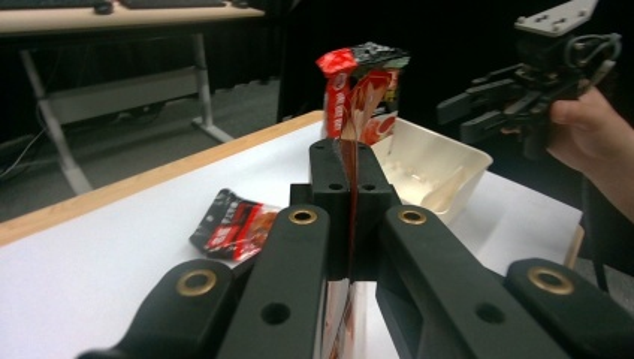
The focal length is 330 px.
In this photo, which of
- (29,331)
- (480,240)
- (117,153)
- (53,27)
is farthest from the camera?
(117,153)

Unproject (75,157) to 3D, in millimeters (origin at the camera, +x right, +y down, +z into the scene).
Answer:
(-1258, -115, 1677)

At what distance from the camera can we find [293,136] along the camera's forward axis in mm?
675

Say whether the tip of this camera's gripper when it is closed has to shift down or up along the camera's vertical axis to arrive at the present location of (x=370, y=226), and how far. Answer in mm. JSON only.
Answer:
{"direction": "down", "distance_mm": 17}

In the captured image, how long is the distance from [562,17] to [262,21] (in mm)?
1325

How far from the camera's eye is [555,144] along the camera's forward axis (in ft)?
1.255

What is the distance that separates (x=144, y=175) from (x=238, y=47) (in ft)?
7.252

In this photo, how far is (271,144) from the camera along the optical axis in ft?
2.108

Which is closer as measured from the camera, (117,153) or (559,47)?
(559,47)

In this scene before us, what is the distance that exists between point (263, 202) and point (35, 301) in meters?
0.277

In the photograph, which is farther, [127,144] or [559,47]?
[127,144]

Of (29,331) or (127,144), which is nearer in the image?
(29,331)

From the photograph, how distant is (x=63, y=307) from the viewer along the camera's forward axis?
326 mm

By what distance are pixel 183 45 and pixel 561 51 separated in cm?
228.2

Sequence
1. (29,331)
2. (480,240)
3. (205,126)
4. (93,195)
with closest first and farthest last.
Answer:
(29,331), (480,240), (93,195), (205,126)

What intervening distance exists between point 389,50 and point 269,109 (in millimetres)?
1976

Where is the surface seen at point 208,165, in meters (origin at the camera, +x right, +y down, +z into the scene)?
(-0.187, -0.025, 0.560)

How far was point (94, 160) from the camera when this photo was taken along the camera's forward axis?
167.2 centimetres

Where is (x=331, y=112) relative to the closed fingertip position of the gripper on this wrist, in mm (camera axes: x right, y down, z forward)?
(17, -95, 377)

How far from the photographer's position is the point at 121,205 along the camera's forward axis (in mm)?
458

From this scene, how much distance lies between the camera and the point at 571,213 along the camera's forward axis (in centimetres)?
53.1

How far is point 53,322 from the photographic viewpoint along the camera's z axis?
1.025ft

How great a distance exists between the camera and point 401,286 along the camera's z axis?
72mm

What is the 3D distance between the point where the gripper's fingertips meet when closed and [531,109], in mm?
298

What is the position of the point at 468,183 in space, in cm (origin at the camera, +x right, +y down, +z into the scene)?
(20.5, 0.5, 43.6)

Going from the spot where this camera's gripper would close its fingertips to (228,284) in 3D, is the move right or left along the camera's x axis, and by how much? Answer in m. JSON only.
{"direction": "left", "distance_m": 0.020}

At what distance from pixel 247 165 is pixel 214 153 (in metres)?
0.083
